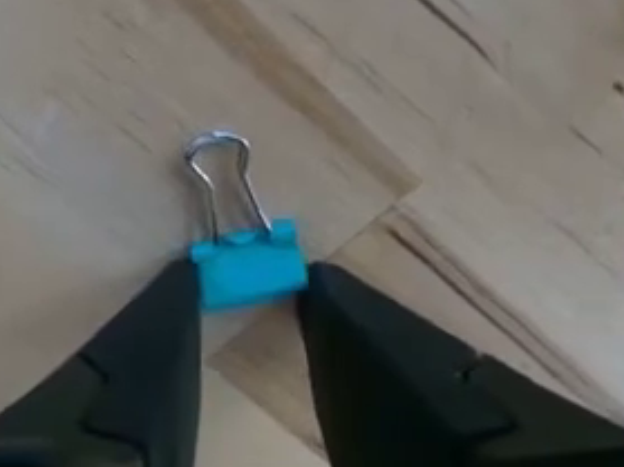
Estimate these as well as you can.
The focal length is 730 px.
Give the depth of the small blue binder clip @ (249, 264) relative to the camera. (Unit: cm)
10.1cm
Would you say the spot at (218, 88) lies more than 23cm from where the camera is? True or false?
false
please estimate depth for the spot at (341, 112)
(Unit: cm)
9.8cm
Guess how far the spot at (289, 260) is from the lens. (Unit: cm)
10.2cm
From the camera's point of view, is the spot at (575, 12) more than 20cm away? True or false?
false
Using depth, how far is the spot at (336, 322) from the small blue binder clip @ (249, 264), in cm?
1.6cm
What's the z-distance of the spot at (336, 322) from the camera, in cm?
9.3cm
